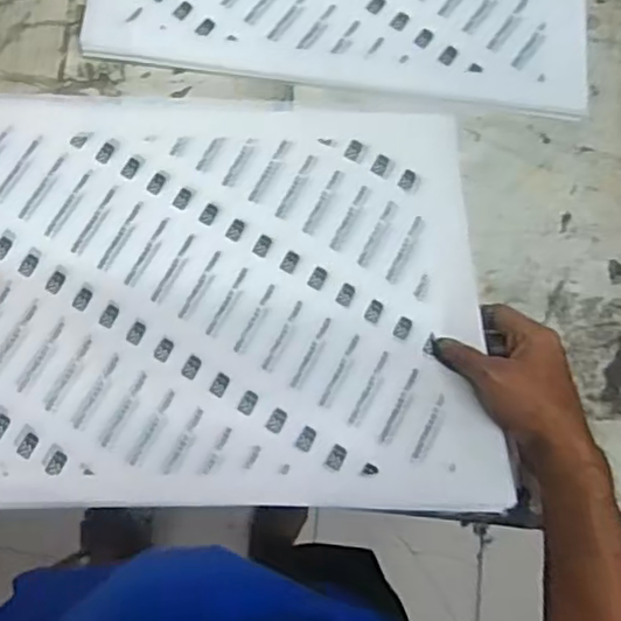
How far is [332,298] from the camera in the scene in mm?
598

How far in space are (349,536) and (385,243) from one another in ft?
2.982

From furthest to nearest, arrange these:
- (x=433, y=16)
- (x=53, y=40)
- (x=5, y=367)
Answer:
1. (x=433, y=16)
2. (x=53, y=40)
3. (x=5, y=367)

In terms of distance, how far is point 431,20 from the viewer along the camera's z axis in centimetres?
63.3

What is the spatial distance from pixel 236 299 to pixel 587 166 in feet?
1.078

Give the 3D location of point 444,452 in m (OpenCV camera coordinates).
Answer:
(0.093, 0.102, 0.574)

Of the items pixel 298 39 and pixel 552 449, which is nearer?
pixel 552 449

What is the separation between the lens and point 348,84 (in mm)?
620

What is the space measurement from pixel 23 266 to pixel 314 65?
307 mm

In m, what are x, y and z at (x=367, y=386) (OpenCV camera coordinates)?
(0.040, 0.058, 0.594)

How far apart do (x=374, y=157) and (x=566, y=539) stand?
316mm

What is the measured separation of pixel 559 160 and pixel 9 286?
0.483 m

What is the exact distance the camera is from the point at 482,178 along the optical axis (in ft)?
2.112

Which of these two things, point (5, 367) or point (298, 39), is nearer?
point (5, 367)

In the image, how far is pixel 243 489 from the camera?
0.563m

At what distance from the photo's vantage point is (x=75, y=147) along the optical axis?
566mm

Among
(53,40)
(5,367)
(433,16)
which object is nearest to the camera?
(5,367)

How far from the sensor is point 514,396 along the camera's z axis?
54.1 cm

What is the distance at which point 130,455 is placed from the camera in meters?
0.548

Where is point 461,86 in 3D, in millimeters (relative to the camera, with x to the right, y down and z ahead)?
(130, -200, 640)

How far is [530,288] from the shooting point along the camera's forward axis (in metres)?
0.641

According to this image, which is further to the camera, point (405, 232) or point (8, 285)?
point (405, 232)

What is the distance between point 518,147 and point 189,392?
0.358 m
